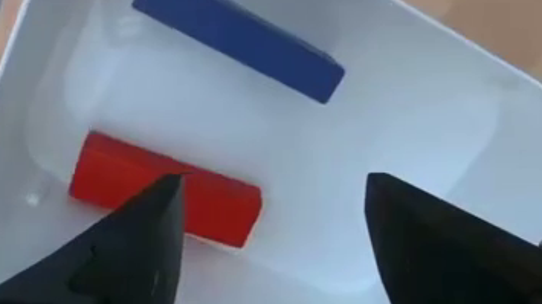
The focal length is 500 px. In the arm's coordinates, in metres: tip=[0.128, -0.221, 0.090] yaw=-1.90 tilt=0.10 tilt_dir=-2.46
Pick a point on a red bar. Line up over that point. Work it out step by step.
Red bar: pixel (115, 170)
Spot straight below the gripper: (231, 65)
Offset right in the image ≈ -0.047 m
Offset up in the image ≈ -0.037 m
Image right, in the arm's axes = (cos(yaw), sin(yaw)) = (cos(-1.90), sin(-1.90)) = (-0.323, -0.946)
Image up, in the arm's axes = (-sin(yaw), cos(yaw)) = (0.946, -0.323)
Move = offset right × image right + offset up × image up = -0.047 × (-0.323, -0.946) + (-0.037) × (0.946, -0.323) = (-0.020, 0.056) m
Goal = tip + move = (0.128, -0.221) + (-0.020, 0.056) = (0.108, -0.165) m
Length of the move = √((-0.020)² + 0.056²) = 0.059 m
Already lined up (within 0.02 m)? 0.059 ≥ 0.02, so no
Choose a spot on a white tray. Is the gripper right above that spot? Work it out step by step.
White tray: pixel (451, 153)
Spot straight below the gripper: (231, 65)
Offset right in the image ≈ 0.095 m
Offset up in the image ≈ -0.041 m
Image right, in the arm's axes = (cos(yaw), sin(yaw)) = (cos(-1.90), sin(-1.90)) = (-0.323, -0.946)
Image up, in the arm's axes = (-sin(yaw), cos(yaw)) = (0.946, -0.323)
Move = offset right × image right + offset up × image up = 0.095 × (-0.323, -0.946) + (-0.041) × (0.946, -0.323) = (-0.069, -0.077) m
Goal = tip + move = (0.128, -0.221) + (-0.069, -0.077) = (0.059, -0.298) m
Length of the move = √((-0.069)² + (-0.077)²) = 0.103 m
Lined up (within 0.02 m)? 0.103 ≥ 0.02, so no
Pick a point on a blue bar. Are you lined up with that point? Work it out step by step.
Blue bar: pixel (237, 31)
Spot straight below the gripper: (231, 65)
Offset right in the image ≈ 0.001 m
Offset up in the image ≈ 0.015 m
Image right, in the arm's axes = (cos(yaw), sin(yaw)) = (cos(-1.90), sin(-1.90)) = (-0.323, -0.946)
Image up, in the arm's axes = (-sin(yaw), cos(yaw)) = (0.946, -0.323)
Move = offset right × image right + offset up × image up = 0.001 × (-0.323, -0.946) + 0.015 × (0.946, -0.323) = (0.014, -0.006) m
Goal = tip + move = (0.128, -0.221) + (0.014, -0.006) = (0.142, -0.227) m
Length of the move = √(0.014² + (-0.006)²) = 0.015 m
Lined up (within 0.02 m)? 0.015 < 0.02, so yes
